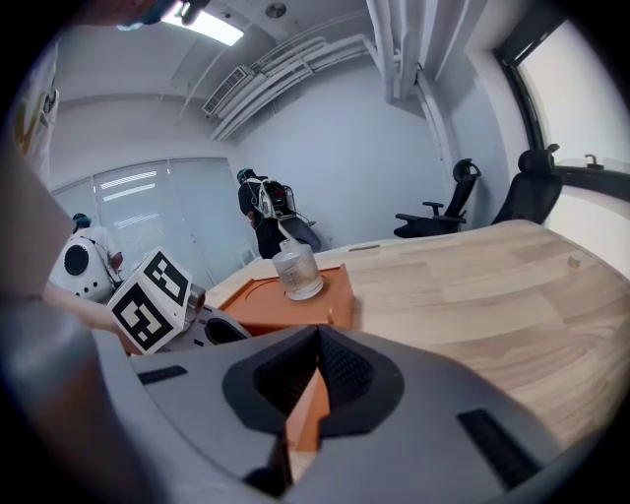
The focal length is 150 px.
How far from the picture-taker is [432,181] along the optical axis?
1.459m

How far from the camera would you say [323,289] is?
243 millimetres

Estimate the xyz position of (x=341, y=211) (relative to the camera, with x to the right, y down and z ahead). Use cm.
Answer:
(34.0, -58.3, 209.6)

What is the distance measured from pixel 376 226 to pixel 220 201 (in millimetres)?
2504

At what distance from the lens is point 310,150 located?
189.7cm

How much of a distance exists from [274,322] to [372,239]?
208.7 cm

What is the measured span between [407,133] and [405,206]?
0.921m

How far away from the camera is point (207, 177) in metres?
1.946

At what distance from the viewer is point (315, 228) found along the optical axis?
7.788 feet

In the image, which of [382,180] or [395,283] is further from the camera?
[382,180]

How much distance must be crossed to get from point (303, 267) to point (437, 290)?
25.3 centimetres

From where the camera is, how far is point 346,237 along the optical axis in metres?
2.239

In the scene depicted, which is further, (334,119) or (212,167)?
(212,167)

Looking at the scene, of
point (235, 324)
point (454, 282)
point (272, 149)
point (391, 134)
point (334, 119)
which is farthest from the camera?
point (272, 149)

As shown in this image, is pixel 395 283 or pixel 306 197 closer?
pixel 395 283

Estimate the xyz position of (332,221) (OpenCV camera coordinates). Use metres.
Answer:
(0.222, -0.445, 2.217)

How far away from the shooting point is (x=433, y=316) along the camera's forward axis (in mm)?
188

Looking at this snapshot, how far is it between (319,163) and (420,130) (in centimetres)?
139.6

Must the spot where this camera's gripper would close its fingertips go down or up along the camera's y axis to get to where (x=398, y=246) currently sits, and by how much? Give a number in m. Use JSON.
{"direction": "up", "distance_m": 0.069}

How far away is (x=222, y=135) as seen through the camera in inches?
75.81

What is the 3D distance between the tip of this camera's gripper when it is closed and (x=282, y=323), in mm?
110

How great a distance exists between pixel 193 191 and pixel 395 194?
2869 mm

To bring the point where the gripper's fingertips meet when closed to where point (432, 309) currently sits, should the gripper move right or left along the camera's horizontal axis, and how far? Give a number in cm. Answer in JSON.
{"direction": "right", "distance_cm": 19.7}

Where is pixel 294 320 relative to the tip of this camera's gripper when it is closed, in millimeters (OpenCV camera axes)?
(-25, 43, 87)

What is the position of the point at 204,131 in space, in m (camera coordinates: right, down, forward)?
(-1.966, -2.084, 1.779)

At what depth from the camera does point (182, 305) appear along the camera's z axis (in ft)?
0.386

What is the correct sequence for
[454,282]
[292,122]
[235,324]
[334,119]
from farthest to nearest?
[292,122] → [334,119] → [454,282] → [235,324]
